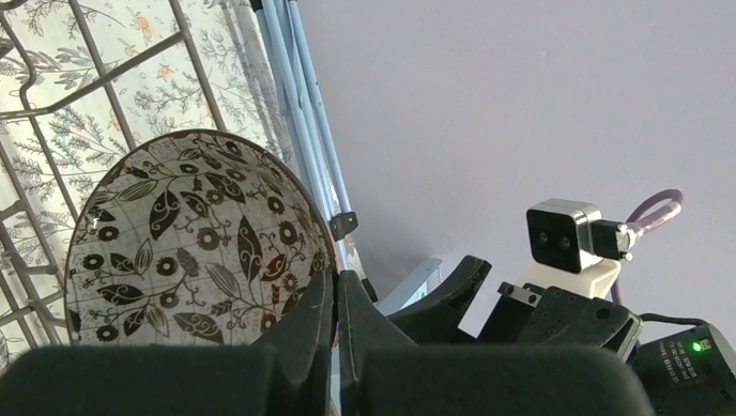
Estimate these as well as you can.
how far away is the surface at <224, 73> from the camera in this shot 526 mm
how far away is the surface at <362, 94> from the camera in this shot 727 mm
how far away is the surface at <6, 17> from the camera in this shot 314 mm
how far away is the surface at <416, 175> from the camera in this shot 742 mm
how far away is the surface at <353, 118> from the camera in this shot 744 mm
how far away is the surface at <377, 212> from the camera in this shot 782 mm
